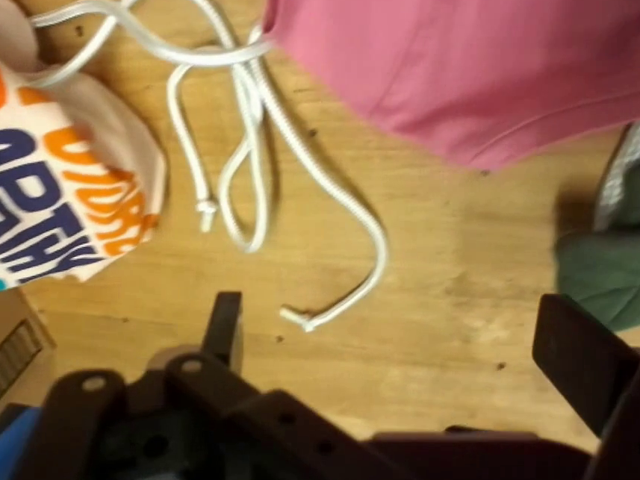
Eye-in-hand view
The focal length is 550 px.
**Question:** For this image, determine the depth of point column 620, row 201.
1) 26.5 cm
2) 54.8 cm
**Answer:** 1

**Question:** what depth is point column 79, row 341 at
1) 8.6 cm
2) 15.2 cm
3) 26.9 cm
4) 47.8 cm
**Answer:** 4

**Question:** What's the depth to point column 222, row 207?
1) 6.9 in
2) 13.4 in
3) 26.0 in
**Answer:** 2

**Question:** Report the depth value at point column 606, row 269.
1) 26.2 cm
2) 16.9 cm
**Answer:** 1

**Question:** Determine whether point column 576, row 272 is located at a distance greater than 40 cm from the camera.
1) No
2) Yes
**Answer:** 1

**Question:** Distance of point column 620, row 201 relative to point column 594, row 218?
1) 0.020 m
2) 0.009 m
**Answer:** 1

